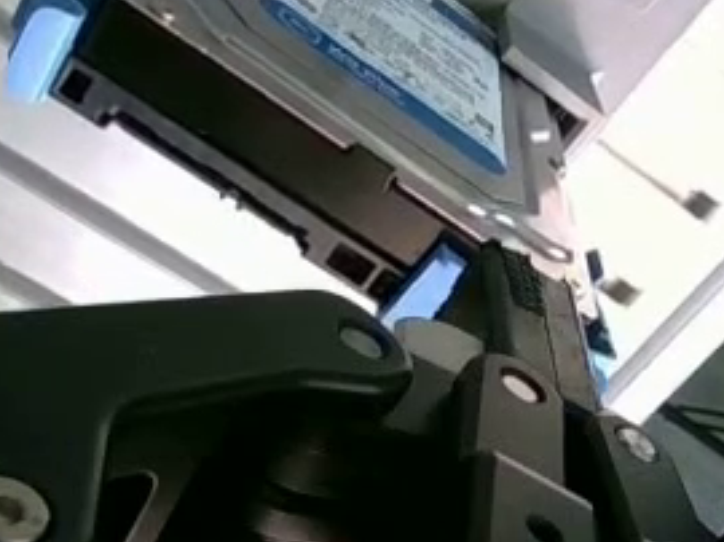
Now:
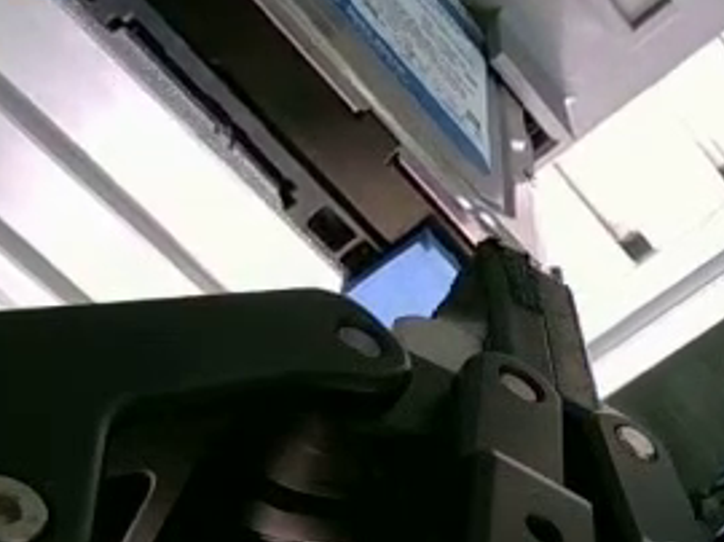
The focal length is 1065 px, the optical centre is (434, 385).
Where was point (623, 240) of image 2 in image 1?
[685, 201]
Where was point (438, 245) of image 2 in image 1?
[455, 257]
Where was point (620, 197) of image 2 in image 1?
[673, 159]
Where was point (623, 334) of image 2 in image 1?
[707, 294]
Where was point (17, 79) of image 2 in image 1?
[72, 178]
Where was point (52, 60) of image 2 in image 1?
[99, 153]
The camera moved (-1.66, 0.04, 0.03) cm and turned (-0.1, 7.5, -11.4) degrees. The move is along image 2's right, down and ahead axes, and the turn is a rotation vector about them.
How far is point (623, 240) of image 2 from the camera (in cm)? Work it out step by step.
Match in image 1: (685, 201)
Lens distortion: small
With the camera's turn undone = (685, 201) rotated by (0.1, -7.5, 11.4) degrees = (573, 242)
Parallax in x = 573 − 623 = -50 px
Pixels from centre = 573 − 434 = 139 px
Depth = (focal length × move right − pixels from centre × move ahead) ÷ parallax = (1065 × (-1.66) − 139 × 0.03) ÷ (-50) = (-1767.9 − 4.17) ÷ (-50) = -1772.07 ÷ (-50) = 35.4 cm
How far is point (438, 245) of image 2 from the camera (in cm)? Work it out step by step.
Match in image 1: (455, 257)
Lens distortion: small
With the camera's turn undone = (455, 257) rotated by (0.1, -7.5, 11.4) degrees = (341, 247)
Parallax in x = 341 − 438 = -97 px
Pixels from centre = 341 − 434 = -93 px
Depth = (focal length × move right − pixels from centre × move ahead) ÷ parallax = (1065 × (-1.66) − (-93) × 0.03) ÷ (-97) = (-1767.9 − (-2.79)) ÷ (-97) = -1765.11 ÷ (-97) = 18.2 cm
